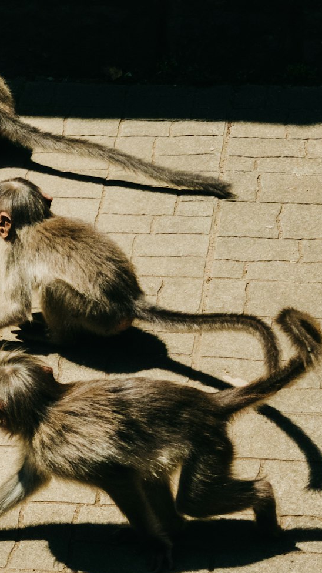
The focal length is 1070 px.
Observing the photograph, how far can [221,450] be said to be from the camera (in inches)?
196

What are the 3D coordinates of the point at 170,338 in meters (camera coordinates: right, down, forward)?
(0.06, 0.32, 6.67)

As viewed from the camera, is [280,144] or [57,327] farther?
[280,144]

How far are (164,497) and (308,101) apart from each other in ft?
16.2

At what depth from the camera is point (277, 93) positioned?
30.4ft

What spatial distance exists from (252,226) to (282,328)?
2358 millimetres

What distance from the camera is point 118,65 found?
9682mm

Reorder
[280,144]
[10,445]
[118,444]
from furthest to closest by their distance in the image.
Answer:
1. [280,144]
2. [10,445]
3. [118,444]

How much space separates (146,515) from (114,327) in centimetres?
151

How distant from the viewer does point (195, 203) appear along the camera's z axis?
7868mm

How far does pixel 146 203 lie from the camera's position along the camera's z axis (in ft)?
25.9

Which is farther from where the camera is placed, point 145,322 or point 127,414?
point 145,322

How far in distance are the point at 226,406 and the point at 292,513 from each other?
76 centimetres

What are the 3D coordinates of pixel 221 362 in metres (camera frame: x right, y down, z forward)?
(0.36, 0.45, 6.39)

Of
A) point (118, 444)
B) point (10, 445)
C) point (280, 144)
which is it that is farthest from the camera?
point (280, 144)

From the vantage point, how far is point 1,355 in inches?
206

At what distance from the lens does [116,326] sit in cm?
632

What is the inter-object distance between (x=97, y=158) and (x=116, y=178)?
1.65ft

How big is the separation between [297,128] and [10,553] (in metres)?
4.74

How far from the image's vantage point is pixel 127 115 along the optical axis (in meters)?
8.98

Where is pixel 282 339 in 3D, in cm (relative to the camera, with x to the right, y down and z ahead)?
(74, 33, 652)

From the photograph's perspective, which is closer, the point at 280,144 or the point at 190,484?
the point at 190,484

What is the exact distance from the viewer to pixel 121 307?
626 centimetres
